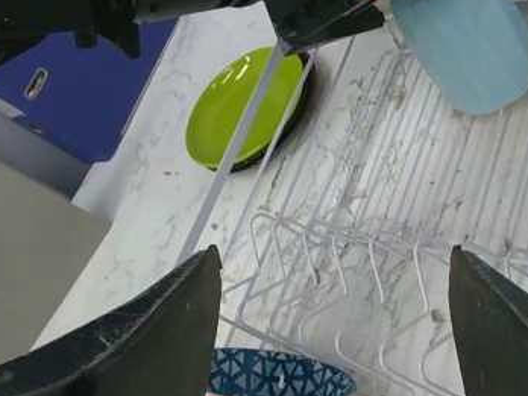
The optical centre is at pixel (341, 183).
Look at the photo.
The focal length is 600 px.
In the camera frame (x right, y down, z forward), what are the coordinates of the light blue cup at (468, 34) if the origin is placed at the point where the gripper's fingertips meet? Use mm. (86, -120, 243)
